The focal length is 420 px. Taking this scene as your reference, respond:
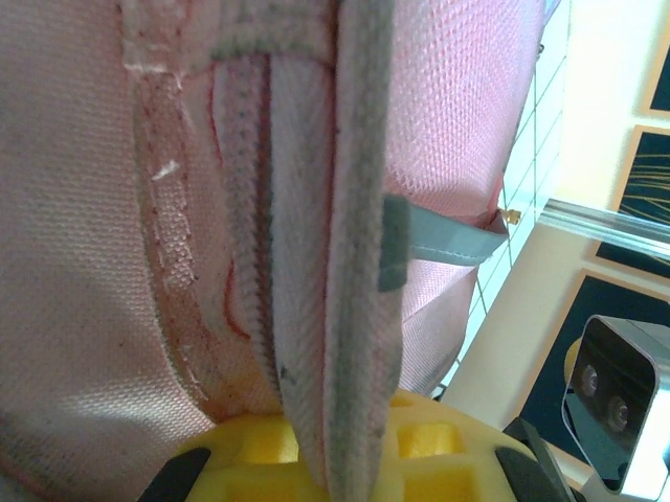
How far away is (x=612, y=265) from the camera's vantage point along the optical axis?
2.500ft

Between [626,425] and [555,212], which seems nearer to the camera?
[626,425]

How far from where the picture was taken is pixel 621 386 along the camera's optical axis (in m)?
0.119

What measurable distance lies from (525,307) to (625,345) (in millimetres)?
718

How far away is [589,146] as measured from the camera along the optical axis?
0.671 meters

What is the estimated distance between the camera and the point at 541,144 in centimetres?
62.2

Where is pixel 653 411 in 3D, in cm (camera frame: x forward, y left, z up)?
(10.7, -8.4, -4.1)

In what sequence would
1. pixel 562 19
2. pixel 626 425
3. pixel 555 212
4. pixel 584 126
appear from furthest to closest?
1. pixel 555 212
2. pixel 584 126
3. pixel 562 19
4. pixel 626 425

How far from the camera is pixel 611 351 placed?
4.91 inches

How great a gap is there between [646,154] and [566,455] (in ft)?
1.594

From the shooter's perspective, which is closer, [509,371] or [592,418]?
[592,418]

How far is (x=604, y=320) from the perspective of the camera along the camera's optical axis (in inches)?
5.21

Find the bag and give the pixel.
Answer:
(94, 209)

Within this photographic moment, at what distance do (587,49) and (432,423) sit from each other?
639 mm

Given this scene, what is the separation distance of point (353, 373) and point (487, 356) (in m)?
0.779

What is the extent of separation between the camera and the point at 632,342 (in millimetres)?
118

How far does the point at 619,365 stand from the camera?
12.1 centimetres

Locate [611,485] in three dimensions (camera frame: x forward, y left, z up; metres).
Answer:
(0.120, -0.082, -0.068)
